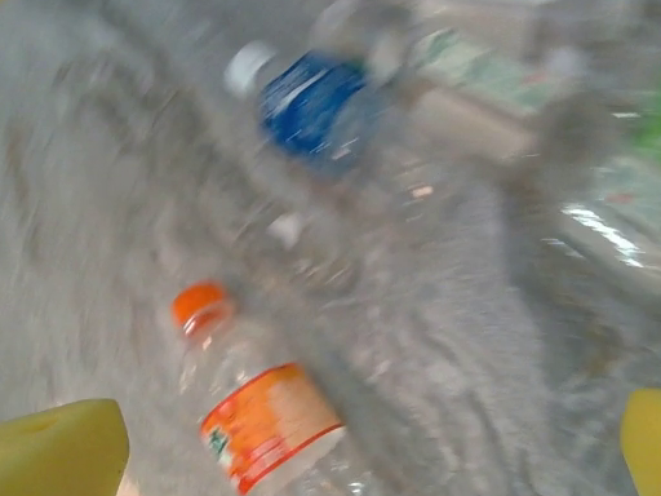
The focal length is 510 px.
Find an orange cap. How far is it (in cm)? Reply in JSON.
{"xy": [202, 296], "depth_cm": 28.3}
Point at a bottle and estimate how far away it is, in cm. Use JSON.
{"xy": [287, 452], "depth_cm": 22.7}
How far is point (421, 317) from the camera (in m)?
0.30
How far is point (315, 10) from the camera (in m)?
0.38
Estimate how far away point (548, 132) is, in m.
0.33
